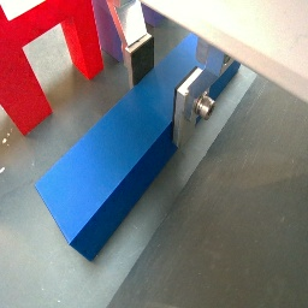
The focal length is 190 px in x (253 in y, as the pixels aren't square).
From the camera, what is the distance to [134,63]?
0.131 m

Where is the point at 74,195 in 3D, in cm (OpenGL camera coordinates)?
(-4.2, -1.7, -10.4)

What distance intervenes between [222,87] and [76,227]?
0.159 meters

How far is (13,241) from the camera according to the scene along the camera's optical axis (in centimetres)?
13.1

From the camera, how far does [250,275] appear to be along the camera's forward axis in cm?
7.1

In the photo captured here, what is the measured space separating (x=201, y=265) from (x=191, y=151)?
0.085 m

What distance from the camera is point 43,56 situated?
210mm

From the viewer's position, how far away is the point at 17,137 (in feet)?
0.544

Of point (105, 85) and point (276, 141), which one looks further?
point (105, 85)

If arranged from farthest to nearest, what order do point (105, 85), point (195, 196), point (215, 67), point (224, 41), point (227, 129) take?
point (105, 85) > point (227, 129) > point (195, 196) > point (215, 67) > point (224, 41)

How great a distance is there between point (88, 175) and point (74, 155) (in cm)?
1.4

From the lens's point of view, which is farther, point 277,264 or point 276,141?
point 276,141

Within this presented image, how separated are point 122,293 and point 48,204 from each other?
5.6cm

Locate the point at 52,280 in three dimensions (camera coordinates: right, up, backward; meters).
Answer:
(-0.064, -0.062, -0.121)

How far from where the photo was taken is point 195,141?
16.5 cm

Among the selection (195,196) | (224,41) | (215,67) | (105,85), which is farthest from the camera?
(105,85)

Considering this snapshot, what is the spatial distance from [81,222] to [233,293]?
74 mm

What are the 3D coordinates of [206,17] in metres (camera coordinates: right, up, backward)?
(0.019, 0.035, -0.064)

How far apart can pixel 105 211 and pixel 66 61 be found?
0.510 ft

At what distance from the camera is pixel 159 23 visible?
234 millimetres

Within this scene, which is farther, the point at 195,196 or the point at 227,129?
the point at 227,129

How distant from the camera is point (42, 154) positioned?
0.159m

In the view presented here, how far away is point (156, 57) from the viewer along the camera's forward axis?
0.686 feet
